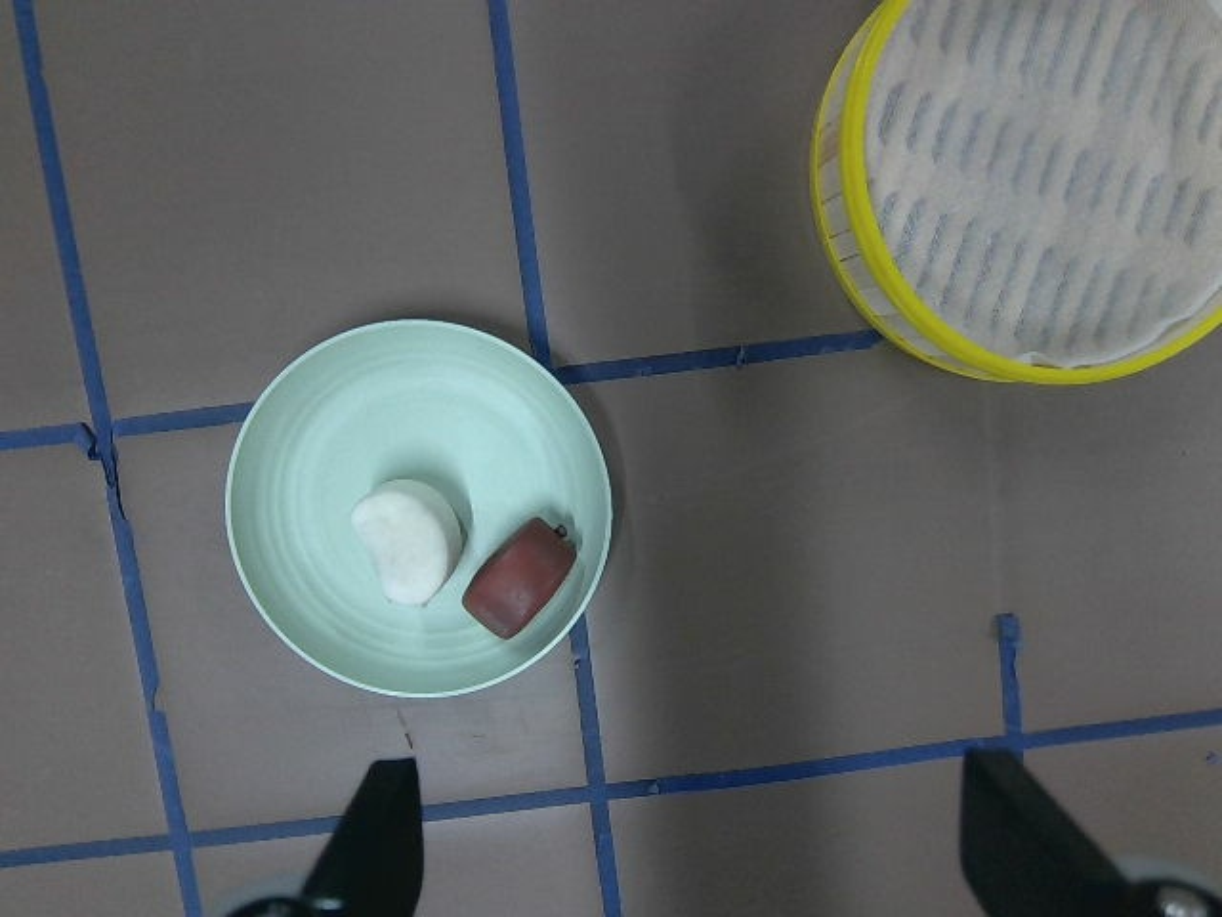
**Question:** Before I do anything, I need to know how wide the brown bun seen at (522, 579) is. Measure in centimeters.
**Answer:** Maybe 3.6 centimeters.

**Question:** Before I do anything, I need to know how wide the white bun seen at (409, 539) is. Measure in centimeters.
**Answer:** Maybe 4.5 centimeters.

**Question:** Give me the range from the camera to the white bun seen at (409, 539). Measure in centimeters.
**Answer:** About 43.7 centimeters from the camera.

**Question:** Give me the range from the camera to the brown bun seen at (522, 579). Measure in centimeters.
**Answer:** 44.2 centimeters.

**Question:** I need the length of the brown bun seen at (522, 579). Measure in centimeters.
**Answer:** It comes to about 5.9 centimeters.

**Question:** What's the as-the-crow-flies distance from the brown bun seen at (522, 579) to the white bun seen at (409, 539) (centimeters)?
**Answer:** Around 5.8 centimeters.

